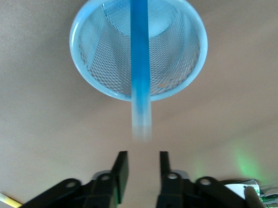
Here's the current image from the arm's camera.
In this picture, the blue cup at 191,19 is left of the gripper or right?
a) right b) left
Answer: a
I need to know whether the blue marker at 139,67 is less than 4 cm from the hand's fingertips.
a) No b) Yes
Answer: a
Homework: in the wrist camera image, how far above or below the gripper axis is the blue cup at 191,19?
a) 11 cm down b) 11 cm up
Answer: b
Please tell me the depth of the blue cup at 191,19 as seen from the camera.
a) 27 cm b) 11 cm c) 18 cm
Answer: b
